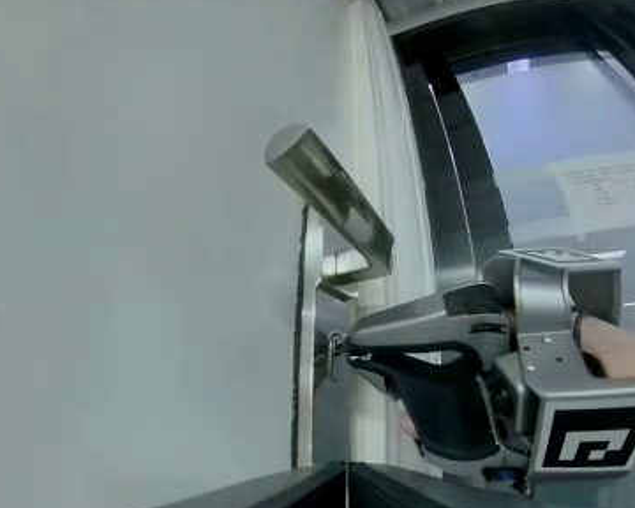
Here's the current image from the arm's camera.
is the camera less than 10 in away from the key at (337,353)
yes
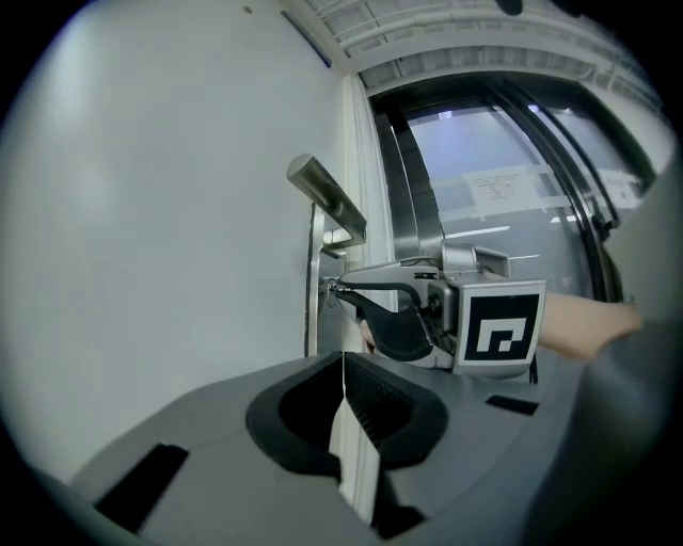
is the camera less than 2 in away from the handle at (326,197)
no
